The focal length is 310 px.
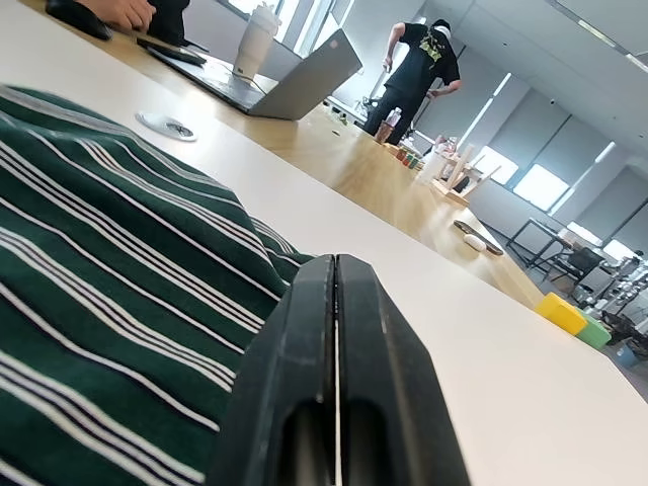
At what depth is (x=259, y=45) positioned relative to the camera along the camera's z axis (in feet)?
3.095

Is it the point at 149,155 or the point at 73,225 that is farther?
the point at 149,155

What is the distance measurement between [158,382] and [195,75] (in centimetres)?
65.6

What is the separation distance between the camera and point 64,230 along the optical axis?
0.156 metres

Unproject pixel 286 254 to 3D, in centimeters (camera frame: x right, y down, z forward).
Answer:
(-3.3, -0.1, 24.2)

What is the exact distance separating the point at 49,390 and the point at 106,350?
2.3 centimetres

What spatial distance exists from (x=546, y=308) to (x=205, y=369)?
2.228 ft

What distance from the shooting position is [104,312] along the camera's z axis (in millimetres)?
134

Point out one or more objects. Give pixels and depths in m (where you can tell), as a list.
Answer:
- open laptop (303, 85)
- lidded cup (255, 39): 0.927 m

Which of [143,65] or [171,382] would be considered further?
[143,65]

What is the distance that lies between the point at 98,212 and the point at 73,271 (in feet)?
0.144

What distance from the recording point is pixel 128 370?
0.119 meters

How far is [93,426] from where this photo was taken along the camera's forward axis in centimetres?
10.0

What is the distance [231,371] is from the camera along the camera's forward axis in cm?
14.3

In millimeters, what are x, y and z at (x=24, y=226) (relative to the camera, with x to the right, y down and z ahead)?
(-145, -14, 145)

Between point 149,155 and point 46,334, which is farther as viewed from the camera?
point 149,155

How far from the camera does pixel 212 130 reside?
0.414m

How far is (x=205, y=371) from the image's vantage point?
5.32 inches
